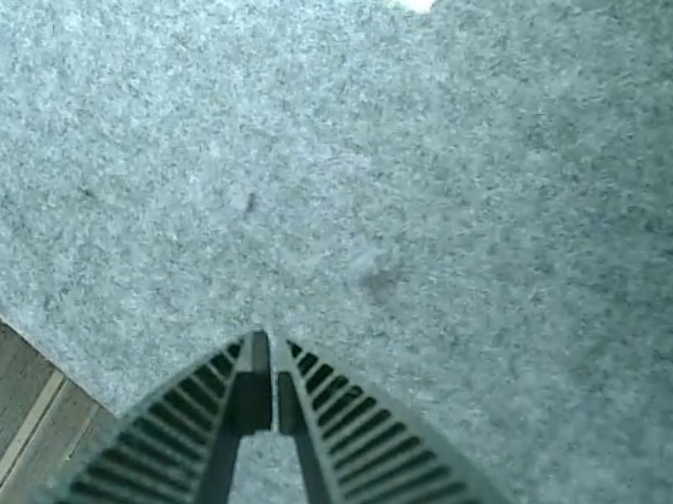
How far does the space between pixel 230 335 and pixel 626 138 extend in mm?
176

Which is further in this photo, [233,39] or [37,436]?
[37,436]

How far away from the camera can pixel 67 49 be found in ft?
0.970

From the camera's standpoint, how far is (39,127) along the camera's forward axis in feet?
0.988

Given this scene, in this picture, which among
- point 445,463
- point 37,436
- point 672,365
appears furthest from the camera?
point 37,436

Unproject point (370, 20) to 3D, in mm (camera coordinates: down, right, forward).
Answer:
(-94, 14, 261)

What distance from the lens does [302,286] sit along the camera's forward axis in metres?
0.272

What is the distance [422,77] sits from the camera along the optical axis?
25.7cm

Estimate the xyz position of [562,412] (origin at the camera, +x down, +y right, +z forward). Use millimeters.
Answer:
(60, 85, 249)

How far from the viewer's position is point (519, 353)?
0.252 metres

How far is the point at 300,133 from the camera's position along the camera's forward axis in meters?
0.270

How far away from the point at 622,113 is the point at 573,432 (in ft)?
0.392

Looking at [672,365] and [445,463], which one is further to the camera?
[672,365]

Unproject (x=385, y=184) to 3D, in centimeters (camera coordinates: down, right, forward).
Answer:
(-2.7, 2.0, 26.2)

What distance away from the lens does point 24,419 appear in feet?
3.765

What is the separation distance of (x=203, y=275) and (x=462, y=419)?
125 millimetres

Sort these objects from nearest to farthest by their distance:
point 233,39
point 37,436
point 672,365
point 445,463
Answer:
point 445,463 → point 672,365 → point 233,39 → point 37,436

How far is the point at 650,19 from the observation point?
0.237m

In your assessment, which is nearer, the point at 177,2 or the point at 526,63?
the point at 526,63

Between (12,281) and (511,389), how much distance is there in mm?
235

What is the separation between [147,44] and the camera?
0.285 m

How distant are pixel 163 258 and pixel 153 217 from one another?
0.76 inches

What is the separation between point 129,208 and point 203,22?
0.294 ft
